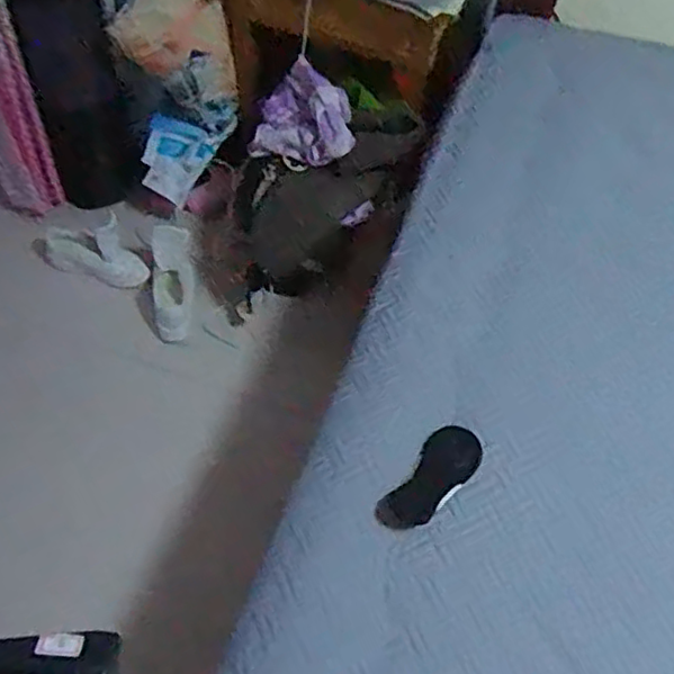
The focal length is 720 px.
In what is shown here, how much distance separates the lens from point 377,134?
1724 mm

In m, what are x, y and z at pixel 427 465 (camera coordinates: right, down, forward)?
(0.132, 0.189, 1.057)

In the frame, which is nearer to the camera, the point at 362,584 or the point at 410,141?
the point at 362,584

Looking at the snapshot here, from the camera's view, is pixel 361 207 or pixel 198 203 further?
pixel 198 203

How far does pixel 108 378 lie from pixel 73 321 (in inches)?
7.21

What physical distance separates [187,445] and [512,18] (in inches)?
51.33

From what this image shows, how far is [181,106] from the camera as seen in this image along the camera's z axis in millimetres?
1882

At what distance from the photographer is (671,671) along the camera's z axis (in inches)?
37.02

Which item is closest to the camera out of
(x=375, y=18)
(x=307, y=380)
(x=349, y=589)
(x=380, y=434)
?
(x=349, y=589)

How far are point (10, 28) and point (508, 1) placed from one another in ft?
4.541

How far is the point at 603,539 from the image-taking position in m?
1.036

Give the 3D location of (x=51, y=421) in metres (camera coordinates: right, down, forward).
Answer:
(-0.705, 0.208, 1.779)

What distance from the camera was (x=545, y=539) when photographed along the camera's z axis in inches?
40.50

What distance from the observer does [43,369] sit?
1.806 m

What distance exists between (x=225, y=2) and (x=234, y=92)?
228 millimetres

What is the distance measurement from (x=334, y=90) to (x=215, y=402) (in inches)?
31.58

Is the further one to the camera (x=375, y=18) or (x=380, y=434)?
(x=375, y=18)

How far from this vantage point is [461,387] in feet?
3.710

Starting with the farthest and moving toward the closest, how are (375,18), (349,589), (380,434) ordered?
(375,18), (380,434), (349,589)

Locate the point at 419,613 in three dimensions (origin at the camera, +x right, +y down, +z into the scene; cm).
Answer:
(11.2, 37.8, 98.4)

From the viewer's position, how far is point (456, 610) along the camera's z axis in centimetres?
98.6

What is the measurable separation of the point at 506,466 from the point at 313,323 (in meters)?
0.846

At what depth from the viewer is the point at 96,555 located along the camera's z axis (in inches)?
67.54
